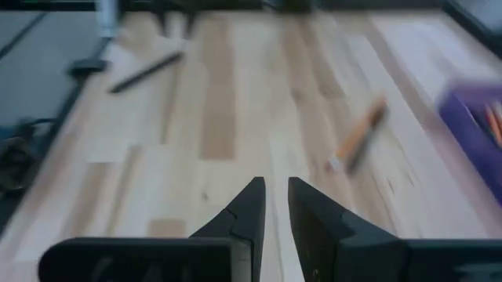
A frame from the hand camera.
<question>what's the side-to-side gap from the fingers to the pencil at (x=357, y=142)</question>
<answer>About 5.0 in to the right.</answer>
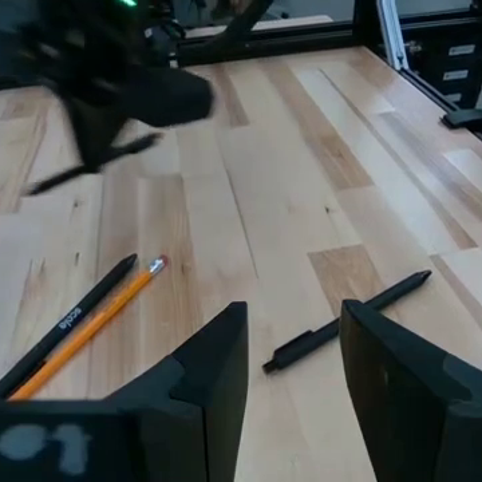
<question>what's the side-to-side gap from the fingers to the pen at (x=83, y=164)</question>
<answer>About 6.2 in to the left.</answer>
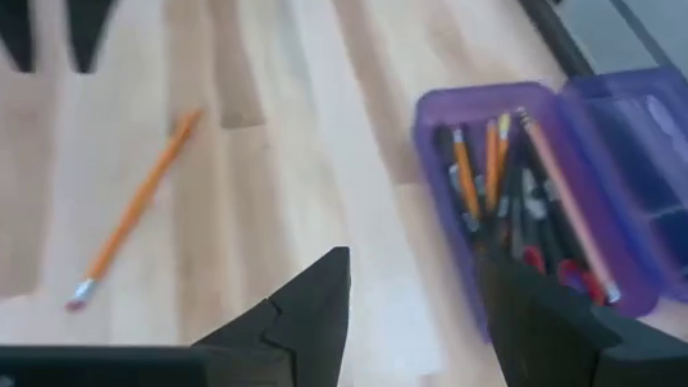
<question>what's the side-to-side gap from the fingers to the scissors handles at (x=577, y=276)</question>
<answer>About 5.8 in to the right.</answer>
